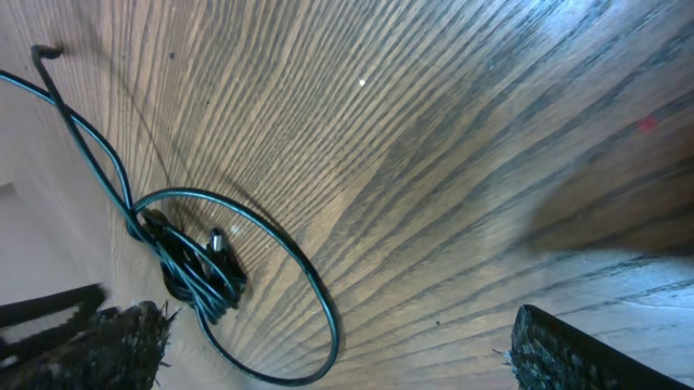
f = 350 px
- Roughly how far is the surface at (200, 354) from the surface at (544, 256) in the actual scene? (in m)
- about 0.506 meters
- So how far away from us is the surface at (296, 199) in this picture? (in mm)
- about 167 millimeters
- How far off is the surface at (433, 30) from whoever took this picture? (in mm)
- about 93 millimeters
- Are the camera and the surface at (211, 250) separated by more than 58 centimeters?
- nope
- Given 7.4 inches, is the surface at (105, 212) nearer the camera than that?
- nope
